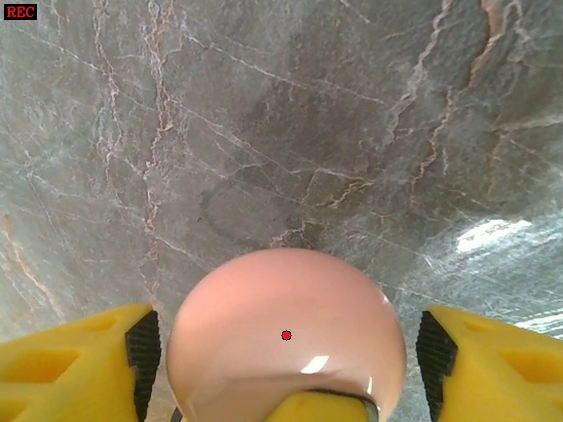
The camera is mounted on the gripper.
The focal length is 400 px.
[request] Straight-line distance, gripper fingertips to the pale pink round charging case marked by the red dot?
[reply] Approximately 23 mm
